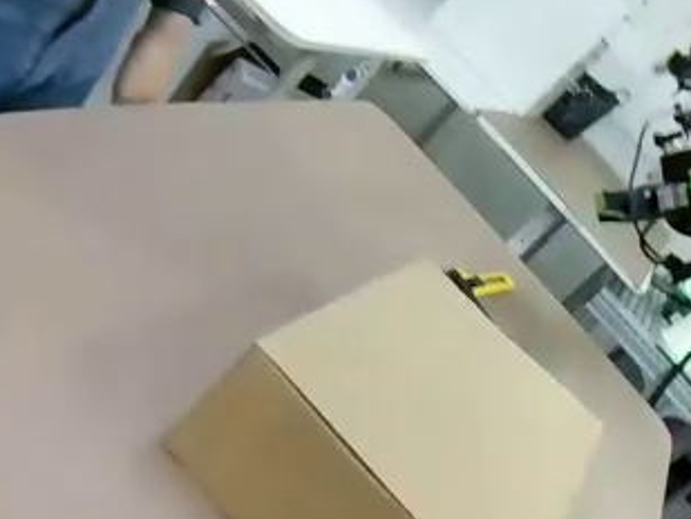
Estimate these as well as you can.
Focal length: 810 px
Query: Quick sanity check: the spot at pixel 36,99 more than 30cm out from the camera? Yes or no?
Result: Yes.
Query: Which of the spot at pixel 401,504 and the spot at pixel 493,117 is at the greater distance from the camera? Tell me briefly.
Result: Looks like the spot at pixel 493,117.
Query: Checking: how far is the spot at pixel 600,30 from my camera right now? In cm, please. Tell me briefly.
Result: 208cm from the camera.
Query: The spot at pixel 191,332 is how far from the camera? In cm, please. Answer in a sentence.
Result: It's about 49cm away.
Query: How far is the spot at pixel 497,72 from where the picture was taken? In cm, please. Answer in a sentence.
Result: The spot at pixel 497,72 sits about 221cm away.
